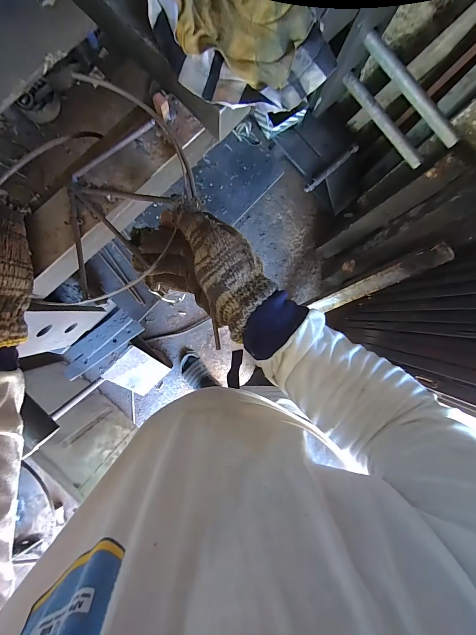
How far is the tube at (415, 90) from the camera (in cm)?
56.4
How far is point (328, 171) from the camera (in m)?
0.880
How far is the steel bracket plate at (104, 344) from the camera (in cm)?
101.9
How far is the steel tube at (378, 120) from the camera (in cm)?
67.3
